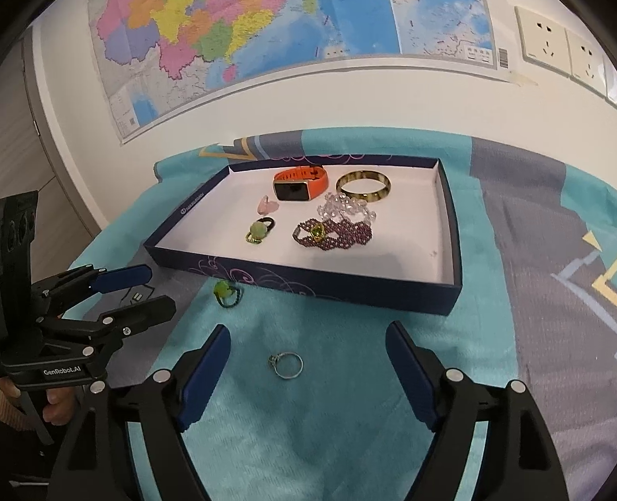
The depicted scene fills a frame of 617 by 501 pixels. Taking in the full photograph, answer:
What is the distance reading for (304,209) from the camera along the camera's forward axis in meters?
0.259

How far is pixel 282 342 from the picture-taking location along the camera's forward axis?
15.2 cm

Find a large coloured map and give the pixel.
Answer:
(265, 40)

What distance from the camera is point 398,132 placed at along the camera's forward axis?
0.299 m

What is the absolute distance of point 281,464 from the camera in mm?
92

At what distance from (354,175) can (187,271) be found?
0.218 meters

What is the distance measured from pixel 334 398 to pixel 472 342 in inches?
3.62

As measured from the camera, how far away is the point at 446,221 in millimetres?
186

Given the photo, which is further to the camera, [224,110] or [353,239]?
[224,110]

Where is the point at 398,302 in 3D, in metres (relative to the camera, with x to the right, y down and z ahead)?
(0.057, 0.032, 0.144)

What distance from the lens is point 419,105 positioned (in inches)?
10.59

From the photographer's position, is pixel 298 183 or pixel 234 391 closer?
pixel 234 391

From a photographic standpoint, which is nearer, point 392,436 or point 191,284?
point 392,436

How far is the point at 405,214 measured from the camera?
8.73 inches

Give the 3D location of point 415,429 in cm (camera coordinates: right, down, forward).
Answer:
(5.7, 9.3, 9.3)

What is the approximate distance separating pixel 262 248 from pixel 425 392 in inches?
7.34

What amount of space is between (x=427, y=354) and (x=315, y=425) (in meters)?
0.075

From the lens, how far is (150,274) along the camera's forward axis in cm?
18.7
